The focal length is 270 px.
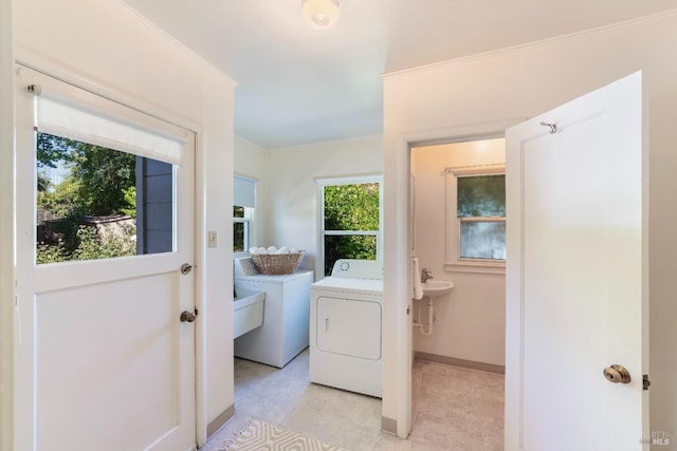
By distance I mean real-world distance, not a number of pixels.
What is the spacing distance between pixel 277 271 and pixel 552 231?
242 centimetres

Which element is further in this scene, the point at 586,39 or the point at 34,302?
the point at 586,39

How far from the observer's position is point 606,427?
39.6 inches

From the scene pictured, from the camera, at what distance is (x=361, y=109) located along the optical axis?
2422mm

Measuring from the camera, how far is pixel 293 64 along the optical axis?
1750 mm

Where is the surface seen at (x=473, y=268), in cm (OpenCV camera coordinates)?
(135, 43, 273)

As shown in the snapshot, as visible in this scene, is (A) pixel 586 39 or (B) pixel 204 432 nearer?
(A) pixel 586 39

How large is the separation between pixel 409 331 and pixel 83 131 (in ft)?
6.79

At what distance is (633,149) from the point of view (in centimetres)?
93

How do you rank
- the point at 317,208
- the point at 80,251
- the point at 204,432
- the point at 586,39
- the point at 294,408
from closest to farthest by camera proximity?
the point at 80,251 → the point at 586,39 → the point at 204,432 → the point at 294,408 → the point at 317,208

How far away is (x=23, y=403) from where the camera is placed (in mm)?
1009

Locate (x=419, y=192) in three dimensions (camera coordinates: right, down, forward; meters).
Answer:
(0.88, -0.35, 2.95)

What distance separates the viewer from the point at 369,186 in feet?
10.9

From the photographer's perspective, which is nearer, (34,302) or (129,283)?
(34,302)

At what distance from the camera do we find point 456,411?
208 centimetres

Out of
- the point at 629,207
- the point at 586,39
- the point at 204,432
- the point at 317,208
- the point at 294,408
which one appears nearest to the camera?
the point at 629,207

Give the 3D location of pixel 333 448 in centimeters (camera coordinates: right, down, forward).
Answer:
(-3, 139, 170)

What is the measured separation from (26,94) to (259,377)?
2.47 meters

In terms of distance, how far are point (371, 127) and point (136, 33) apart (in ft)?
6.67

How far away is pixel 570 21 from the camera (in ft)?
4.47

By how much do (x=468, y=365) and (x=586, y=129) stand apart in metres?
2.43

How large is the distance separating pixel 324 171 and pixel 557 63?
2353mm

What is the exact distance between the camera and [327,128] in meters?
2.89
